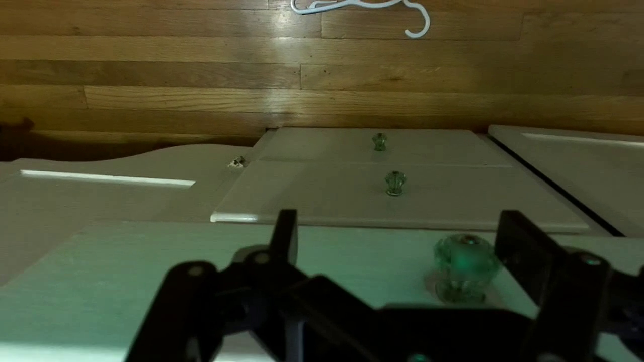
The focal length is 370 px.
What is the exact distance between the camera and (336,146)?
2.412 ft

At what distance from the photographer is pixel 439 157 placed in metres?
0.66

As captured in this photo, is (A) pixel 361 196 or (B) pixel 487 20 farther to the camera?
(B) pixel 487 20

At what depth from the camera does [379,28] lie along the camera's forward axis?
818 millimetres

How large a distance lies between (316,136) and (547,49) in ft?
1.77

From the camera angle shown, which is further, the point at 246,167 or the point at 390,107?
the point at 390,107

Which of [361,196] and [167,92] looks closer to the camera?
[361,196]

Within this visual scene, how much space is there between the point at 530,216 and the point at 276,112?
62.5cm

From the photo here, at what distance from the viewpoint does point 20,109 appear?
3.145 feet

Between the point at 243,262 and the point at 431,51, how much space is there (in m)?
0.83

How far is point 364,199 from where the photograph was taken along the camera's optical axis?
49.6cm

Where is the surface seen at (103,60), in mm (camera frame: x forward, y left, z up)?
(892, 532, 296)

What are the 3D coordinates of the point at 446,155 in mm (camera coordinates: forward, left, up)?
(677, -223, 50)

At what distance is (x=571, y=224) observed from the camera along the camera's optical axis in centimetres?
43.0

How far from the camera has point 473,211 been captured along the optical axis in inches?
18.26

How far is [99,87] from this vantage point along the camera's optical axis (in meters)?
0.92

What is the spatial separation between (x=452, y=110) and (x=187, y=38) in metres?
0.64

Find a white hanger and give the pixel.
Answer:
(372, 4)
